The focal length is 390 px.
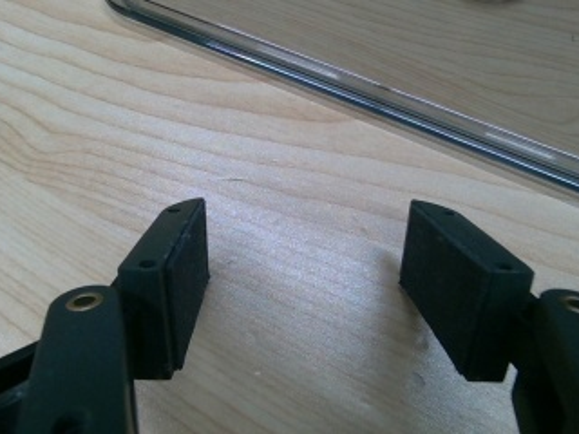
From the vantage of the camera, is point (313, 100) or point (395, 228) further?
point (313, 100)

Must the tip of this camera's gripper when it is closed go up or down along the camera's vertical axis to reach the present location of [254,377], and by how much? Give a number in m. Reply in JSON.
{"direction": "down", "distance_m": 0.032}

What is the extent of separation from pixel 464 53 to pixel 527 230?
7.7cm

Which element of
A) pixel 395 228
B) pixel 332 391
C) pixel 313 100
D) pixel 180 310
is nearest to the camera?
pixel 180 310

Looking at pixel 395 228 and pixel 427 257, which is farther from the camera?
pixel 395 228

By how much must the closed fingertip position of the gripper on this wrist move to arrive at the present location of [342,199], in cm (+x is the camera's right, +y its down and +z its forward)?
(1.2, -1.2, 0.7)

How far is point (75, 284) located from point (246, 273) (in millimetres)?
46

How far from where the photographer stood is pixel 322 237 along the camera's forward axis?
11.3cm

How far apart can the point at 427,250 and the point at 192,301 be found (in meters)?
0.05

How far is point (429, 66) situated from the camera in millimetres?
150

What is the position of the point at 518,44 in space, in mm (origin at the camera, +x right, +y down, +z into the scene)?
(90, -68, 158)

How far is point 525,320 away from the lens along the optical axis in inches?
2.66

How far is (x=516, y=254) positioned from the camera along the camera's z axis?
114 mm

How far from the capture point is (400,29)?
0.526ft

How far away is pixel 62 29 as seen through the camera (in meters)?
0.15

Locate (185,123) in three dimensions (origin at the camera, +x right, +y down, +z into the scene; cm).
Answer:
(-3.5, -3.2, 13.2)

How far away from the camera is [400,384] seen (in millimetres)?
95

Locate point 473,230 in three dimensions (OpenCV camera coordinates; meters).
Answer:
(0.037, 0.003, 0.080)

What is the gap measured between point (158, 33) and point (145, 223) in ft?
0.29

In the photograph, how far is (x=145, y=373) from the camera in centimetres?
6.5

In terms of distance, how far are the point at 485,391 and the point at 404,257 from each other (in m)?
0.04

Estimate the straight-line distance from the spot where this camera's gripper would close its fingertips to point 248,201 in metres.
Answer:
0.02

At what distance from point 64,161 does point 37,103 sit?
0.03 metres

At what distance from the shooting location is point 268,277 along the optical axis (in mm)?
106

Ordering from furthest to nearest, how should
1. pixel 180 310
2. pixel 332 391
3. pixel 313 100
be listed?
pixel 313 100
pixel 332 391
pixel 180 310

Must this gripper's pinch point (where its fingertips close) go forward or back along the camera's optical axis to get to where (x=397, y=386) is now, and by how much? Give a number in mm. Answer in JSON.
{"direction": "back", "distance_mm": 18}
